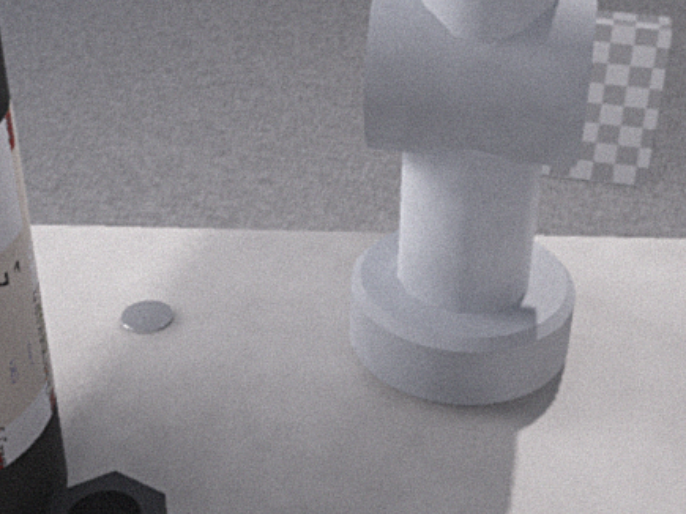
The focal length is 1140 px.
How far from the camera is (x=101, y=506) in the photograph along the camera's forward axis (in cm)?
40.5

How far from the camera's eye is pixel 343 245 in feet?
1.870

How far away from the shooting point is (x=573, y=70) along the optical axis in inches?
15.49

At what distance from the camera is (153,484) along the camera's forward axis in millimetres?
432

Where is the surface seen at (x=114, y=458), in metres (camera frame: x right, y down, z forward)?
(-0.087, 0.077, 0.444)

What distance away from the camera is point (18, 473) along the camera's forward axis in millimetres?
390

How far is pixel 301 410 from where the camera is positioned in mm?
467

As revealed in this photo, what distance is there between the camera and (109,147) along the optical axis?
6.393ft

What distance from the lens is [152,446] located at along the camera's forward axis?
0.449 metres
